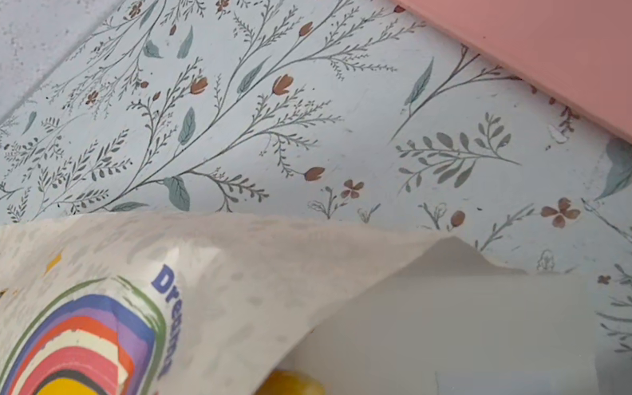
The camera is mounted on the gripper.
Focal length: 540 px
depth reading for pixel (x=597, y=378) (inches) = 10
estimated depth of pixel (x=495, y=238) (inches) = 11
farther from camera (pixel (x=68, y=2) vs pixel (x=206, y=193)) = pixel (x=68, y=2)
